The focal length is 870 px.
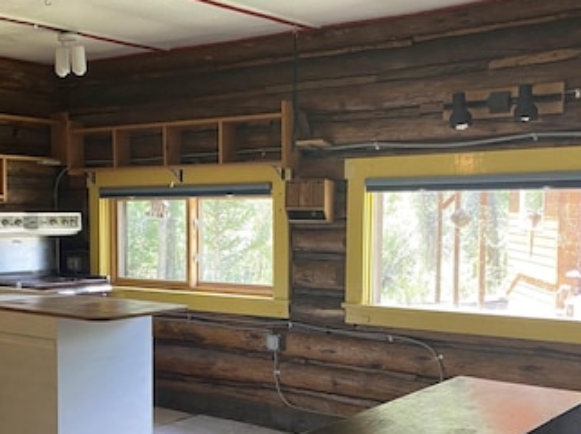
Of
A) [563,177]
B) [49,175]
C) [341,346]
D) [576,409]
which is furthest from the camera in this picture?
[49,175]

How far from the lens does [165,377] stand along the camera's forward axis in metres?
6.20

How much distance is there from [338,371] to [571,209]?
1.70 meters

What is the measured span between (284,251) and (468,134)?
1.40m

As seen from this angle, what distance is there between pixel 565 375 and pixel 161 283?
297 centimetres

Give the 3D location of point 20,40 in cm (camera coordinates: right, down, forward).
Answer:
(-173, -113, 569)

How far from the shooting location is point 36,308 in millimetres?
4336

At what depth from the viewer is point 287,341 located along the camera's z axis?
5.55m

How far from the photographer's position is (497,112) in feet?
15.2

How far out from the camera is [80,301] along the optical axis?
15.5ft

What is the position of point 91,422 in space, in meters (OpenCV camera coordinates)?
(-1.01, 1.04, 4.34)

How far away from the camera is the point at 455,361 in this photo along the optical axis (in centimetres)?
486

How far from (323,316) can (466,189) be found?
120cm

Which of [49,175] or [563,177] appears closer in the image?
[563,177]

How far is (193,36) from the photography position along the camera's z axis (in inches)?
222

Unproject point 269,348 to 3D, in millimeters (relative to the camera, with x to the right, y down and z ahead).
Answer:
(-134, 852, 5601)

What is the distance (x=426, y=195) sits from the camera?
5.09 metres

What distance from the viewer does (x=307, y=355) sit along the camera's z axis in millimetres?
5465

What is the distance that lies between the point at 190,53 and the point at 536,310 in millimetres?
2887

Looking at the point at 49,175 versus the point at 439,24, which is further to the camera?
the point at 49,175

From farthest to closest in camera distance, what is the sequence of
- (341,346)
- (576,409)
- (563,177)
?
(341,346) → (563,177) → (576,409)

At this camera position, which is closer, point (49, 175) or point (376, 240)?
point (376, 240)

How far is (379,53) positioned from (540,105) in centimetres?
104
